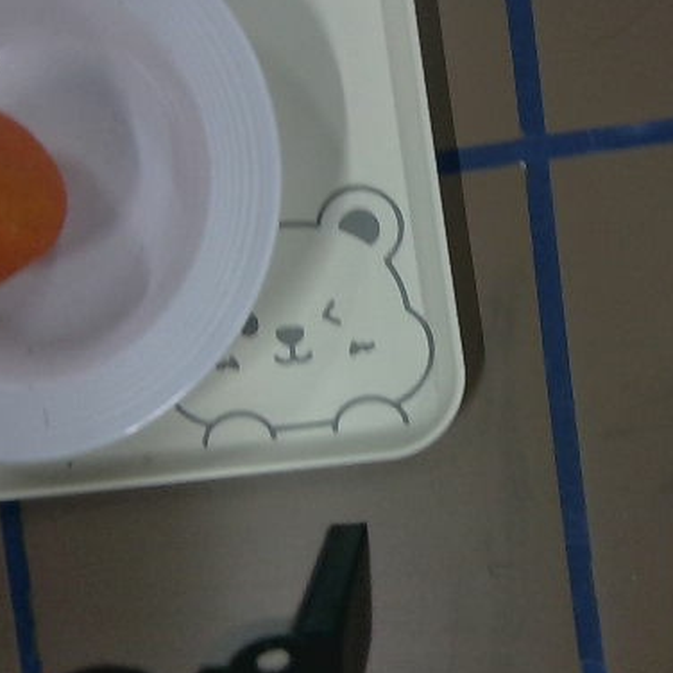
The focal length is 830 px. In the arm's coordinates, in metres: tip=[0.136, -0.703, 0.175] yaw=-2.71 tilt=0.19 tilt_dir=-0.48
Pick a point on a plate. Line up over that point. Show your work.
Plate: at (235, 194)
Where the gripper would land: (543, 422)
Gap right in the image: about -0.122 m
Gap up in the image: about 0.095 m
Image right, in the arm's axes = (cos(yaw), sin(yaw)) = (cos(-2.71), sin(-2.71)) = (-0.908, -0.418)
Image up, in the arm's axes = (-sin(yaw), cos(yaw)) = (0.418, -0.908)
Move = gap right * image right + gap up * image up = -0.122 * (-0.908, -0.418) + 0.095 * (0.418, -0.908) = (0.150, -0.035) m
Target = tip + move = (0.136, -0.703) + (0.150, -0.035) = (0.286, -0.738) m
Distance to move = sqrt(0.150^2 + (-0.035)^2) = 0.154 m
Already lined up (within 0.02 m)? 0.154 >= 0.02, so no
